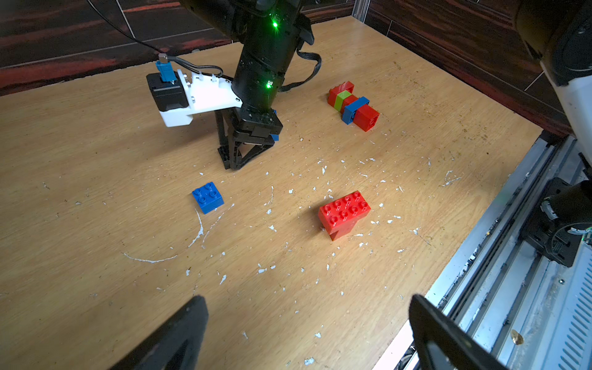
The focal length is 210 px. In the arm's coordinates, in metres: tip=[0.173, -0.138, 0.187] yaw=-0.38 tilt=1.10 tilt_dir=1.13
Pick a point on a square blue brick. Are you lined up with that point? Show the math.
Square blue brick: at (206, 194)
Going straight down, the gripper lands at: (284, 329)
Gap right in the picture ≈ -0.121 m
Gap up in the picture ≈ 0.153 m
Picture right, in the arm's axes = (cos(yaw), sin(yaw)) = (cos(-0.38), sin(-0.38)) = (0.929, -0.371)
Picture up, in the arm's axes = (-sin(yaw), cos(yaw)) = (0.371, 0.929)
Move = gap right × picture right + gap up × picture up = -0.121 × (0.929, -0.371) + 0.153 × (0.371, 0.929) = (-0.056, 0.187) m
Target = tip + move = (0.173, -0.138) + (-0.056, 0.187) = (0.117, 0.049) m
Length of the move = √((-0.056)² + 0.187²) = 0.195 m
Lined up (within 0.02 m)? 0.195 ≥ 0.02, so no
